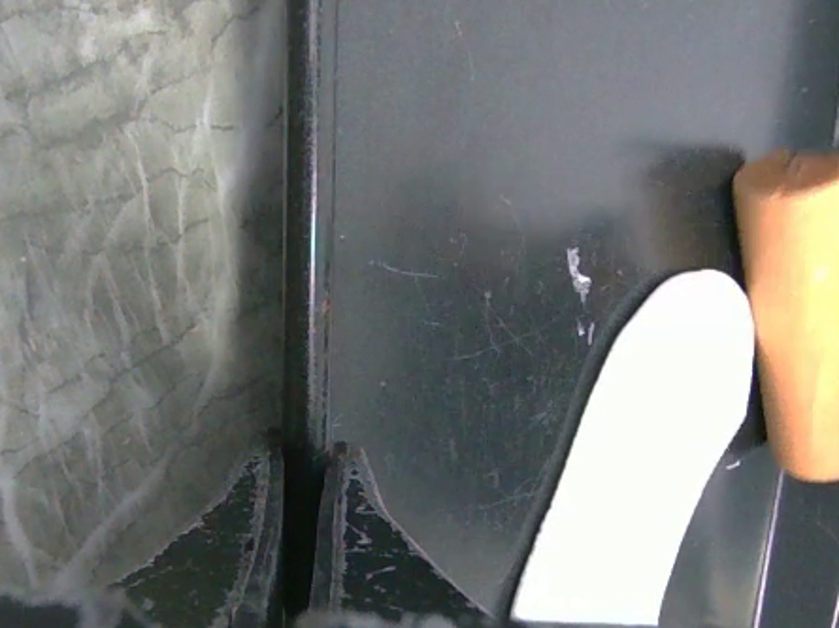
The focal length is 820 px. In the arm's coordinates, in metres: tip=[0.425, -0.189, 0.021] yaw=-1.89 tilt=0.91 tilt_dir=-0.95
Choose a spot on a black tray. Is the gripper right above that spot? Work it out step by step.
Black tray: pixel (555, 55)
Going straight down, the gripper lands at: (286, 443)
Offset right in the picture ≈ 0.067 m
Offset up in the picture ≈ 0.078 m
Picture right, in the arm's axes = (cos(yaw), sin(yaw)) = (cos(-1.89), sin(-1.89)) = (-0.314, -0.949)
Picture up, in the arm's axes = (-sin(yaw), cos(yaw)) = (0.949, -0.314)
Move = offset right · picture right + offset up · picture up = 0.067 · (-0.314, -0.949) + 0.078 · (0.949, -0.314) = (0.053, -0.088) m
New position = tip + move = (0.425, -0.189) + (0.053, -0.088) = (0.478, -0.277) m
Length of the move = √(0.053² + (-0.088)²) = 0.103 m
Lined up (within 0.02 m)? 0.103 ≥ 0.02, so no
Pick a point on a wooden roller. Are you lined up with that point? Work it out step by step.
Wooden roller: pixel (800, 200)
Going straight down, the gripper lands at: (286, 443)
Offset right in the picture ≈ 0.145 m
Offset up in the picture ≈ 0.048 m
Picture right, in the arm's axes = (cos(yaw), sin(yaw)) = (cos(-1.89), sin(-1.89)) = (-0.314, -0.949)
Picture up, in the arm's axes = (-sin(yaw), cos(yaw)) = (0.949, -0.314)
Move = offset right · picture right + offset up · picture up = 0.145 · (-0.314, -0.949) + 0.048 · (0.949, -0.314) = (0.000, -0.153) m
New position = tip + move = (0.425, -0.189) + (0.000, -0.153) = (0.425, -0.342) m
Length of the move = √(0.000² + (-0.153)²) = 0.153 m
Lined up (within 0.02 m)? 0.153 ≥ 0.02, so no
